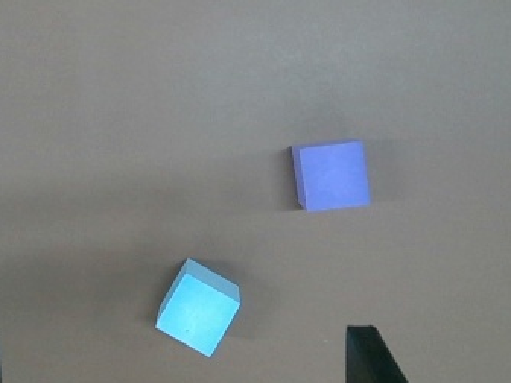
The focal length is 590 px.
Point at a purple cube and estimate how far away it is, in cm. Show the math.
Pixel: (330, 175)
Edges: (295, 180), (366, 172)
Span in the image = sqrt((366 - 295)^2 + (180 - 172)^2) = 71 px
True span: about 6.6 cm
Depth = focal length * true span / span in the image = 590 * 6.6 / 71 = 54.8 cm
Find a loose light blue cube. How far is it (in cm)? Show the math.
Pixel: (196, 309)
Edges: (181, 341), (217, 274)
Span in the image = sqrt((217 - 181)^2 + (341 - 274)^2) = 76 px
True span: about 7.1 cm
Depth = focal length * true span / span in the image = 590 * 7.1 / 76 = 55.1 cm
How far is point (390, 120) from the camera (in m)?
0.603
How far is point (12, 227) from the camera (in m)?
0.607
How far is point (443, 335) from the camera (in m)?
0.608
